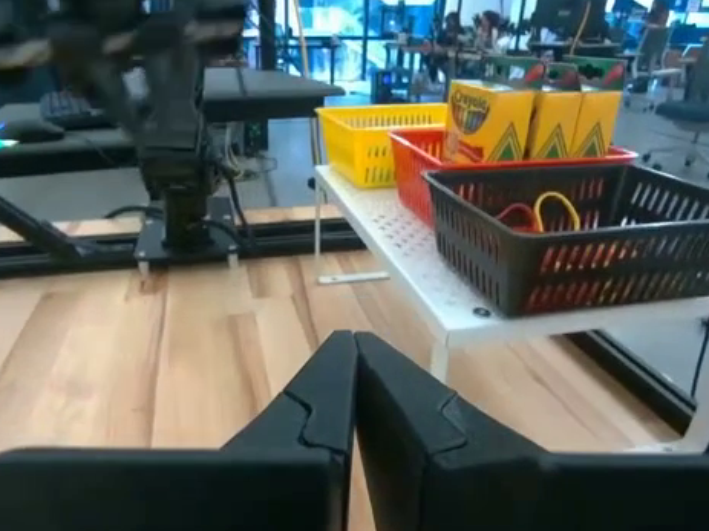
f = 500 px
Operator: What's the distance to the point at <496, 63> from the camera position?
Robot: 36.1 cm
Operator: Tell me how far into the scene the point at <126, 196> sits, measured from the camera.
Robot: 87.7 cm
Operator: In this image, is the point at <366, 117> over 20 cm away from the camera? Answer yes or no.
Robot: yes
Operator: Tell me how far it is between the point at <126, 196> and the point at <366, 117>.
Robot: 56.2 cm
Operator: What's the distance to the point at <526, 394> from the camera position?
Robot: 42.2 cm
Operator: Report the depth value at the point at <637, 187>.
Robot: 34.0 cm
